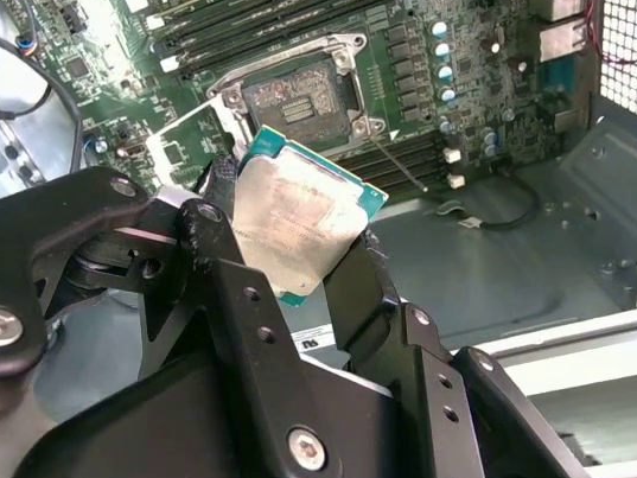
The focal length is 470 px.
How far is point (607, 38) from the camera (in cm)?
23.8
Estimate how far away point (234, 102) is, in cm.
29.6
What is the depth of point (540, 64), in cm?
28.4
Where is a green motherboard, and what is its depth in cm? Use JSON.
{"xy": [368, 62], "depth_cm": 28.7}
